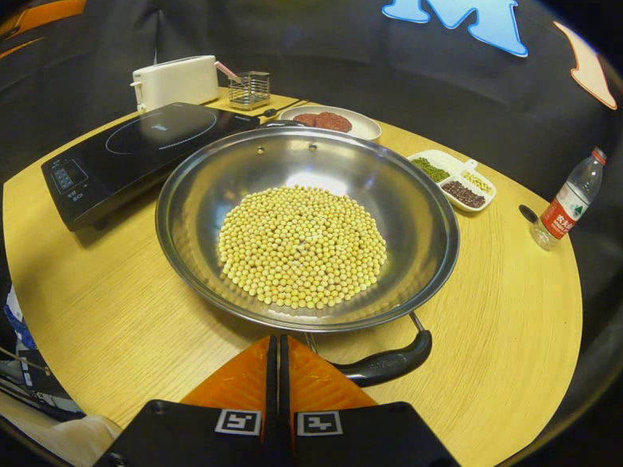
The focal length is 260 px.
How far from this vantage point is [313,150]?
0.308 m

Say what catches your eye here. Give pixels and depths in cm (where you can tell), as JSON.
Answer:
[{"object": "water bottle", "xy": [565, 201]}, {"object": "induction cooktop", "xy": [133, 152], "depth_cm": 27.6}, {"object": "white toaster", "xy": [173, 81], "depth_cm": 44.3}, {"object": "pot", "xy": [305, 227], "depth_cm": 26.7}, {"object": "small wire holder", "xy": [249, 89]}]

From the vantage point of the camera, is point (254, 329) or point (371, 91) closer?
point (254, 329)

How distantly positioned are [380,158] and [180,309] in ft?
0.915

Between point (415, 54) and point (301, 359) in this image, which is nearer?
point (301, 359)

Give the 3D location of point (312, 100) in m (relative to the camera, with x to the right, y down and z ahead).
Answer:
(0.012, -0.436, 0.656)

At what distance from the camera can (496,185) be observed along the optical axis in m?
0.446

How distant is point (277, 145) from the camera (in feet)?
0.975

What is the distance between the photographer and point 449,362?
0.600ft

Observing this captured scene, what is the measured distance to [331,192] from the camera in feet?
1.018

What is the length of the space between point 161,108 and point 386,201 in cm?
48.2

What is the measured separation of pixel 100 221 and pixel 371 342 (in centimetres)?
32.3

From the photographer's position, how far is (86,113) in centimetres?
73.3

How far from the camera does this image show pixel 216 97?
587 millimetres

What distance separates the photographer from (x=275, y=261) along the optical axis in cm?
23.4

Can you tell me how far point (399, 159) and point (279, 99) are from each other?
521 mm

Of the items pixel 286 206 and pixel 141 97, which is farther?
pixel 141 97

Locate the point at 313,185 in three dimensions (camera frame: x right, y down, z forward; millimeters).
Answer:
(3, -68, 313)
